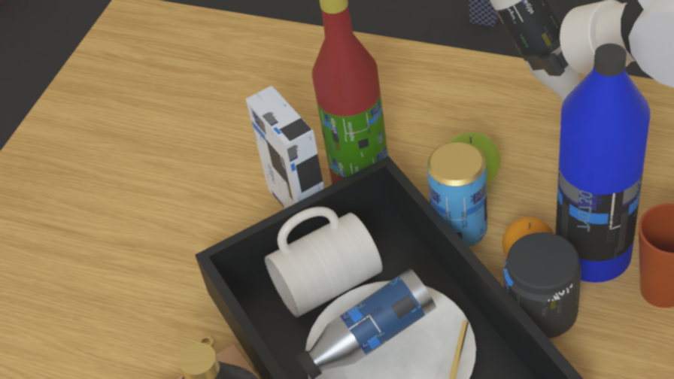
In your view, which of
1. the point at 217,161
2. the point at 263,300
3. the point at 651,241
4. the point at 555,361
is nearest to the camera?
the point at 555,361

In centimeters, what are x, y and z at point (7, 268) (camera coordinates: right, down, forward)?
(-41.1, 9.8, 139.1)

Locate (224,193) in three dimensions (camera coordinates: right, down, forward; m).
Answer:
(-0.144, 0.005, 1.430)

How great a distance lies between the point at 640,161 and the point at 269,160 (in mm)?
441

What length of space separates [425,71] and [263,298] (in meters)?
0.42

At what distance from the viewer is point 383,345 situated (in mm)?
1243

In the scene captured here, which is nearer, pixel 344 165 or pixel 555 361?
pixel 555 361

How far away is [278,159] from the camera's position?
1305 mm

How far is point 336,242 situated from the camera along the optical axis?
4.113ft

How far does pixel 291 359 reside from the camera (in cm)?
125.0

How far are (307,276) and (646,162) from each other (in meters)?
0.46

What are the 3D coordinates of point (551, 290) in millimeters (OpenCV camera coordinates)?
(223, 105, 1163)

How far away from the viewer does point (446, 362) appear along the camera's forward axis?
1215mm

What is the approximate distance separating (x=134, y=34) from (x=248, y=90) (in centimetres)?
23.0

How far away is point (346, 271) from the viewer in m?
1.25

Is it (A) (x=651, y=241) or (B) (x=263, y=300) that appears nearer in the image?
(A) (x=651, y=241)

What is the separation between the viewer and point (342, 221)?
1275 millimetres

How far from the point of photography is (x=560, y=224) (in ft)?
4.07

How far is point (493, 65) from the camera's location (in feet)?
5.01

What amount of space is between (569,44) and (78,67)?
2.392 ft

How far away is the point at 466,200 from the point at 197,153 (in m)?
0.41

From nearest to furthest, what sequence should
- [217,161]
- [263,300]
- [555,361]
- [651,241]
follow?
1. [555,361]
2. [651,241]
3. [263,300]
4. [217,161]
